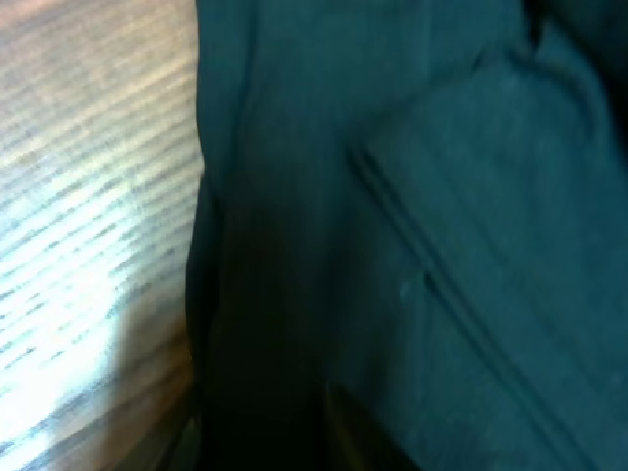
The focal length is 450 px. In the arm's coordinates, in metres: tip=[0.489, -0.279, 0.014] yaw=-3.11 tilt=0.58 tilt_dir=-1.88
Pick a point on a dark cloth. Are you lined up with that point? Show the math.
Dark cloth: at (446, 264)
Going straight down, the gripper lands at: (256, 398)
Offset right in the image ≈ 0.050 m
Offset up in the image ≈ 0.031 m
Image right, in the arm's axes = (cos(yaw), sin(yaw)) = (cos(-3.11), sin(-3.11)) = (-1.000, -0.032)
Image up, in the arm's axes = (-sin(yaw), cos(yaw)) = (0.032, -1.000)
Move = offset right * image right + offset up * image up = 0.050 * (-1.000, -0.032) + 0.031 * (0.032, -1.000) = (-0.049, -0.033) m
New position = tip + move = (0.489, -0.279) + (-0.049, -0.033) = (0.440, -0.312) m
Distance to move = sqrt((-0.049)^2 + (-0.033)^2) = 0.059 m
Lined up (within 0.02 m)? 0.059 >= 0.02, so no
